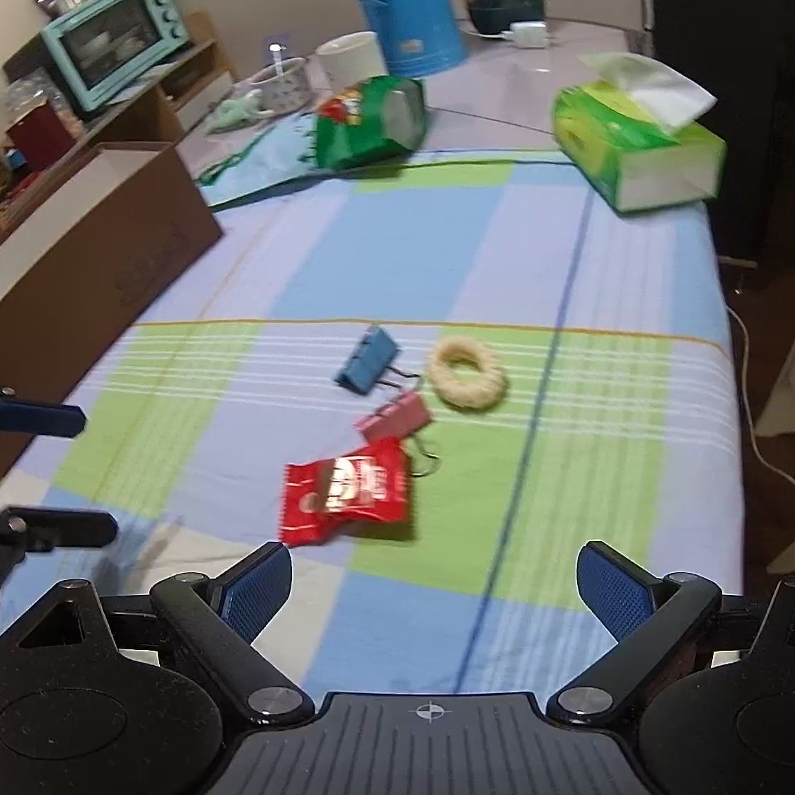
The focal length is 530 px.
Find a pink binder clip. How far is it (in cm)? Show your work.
Pixel: (397, 421)
Opposite edges: (364, 442), (424, 402)
Size in the image = sqrt((424 - 364)^2 + (442 - 402)^2) = 72 px
Actual size ≈ 4.1 cm
Depth = focal length * actual size / size in the image = 530 * 4.1 / 72 = 30.2 cm
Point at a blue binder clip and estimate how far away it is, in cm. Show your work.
Pixel: (368, 361)
Opposite edges: (350, 391), (390, 334)
Size in the image = sqrt((390 - 350)^2 + (391 - 334)^2) = 70 px
Actual size ≈ 4.5 cm
Depth = focal length * actual size / size in the image = 530 * 4.5 / 70 = 34.1 cm
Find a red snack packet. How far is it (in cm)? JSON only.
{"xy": [346, 502], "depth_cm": 27.3}
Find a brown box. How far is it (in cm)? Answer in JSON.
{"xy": [78, 265], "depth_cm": 38.0}
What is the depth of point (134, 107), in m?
1.094
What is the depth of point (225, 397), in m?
0.364
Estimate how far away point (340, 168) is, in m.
0.493
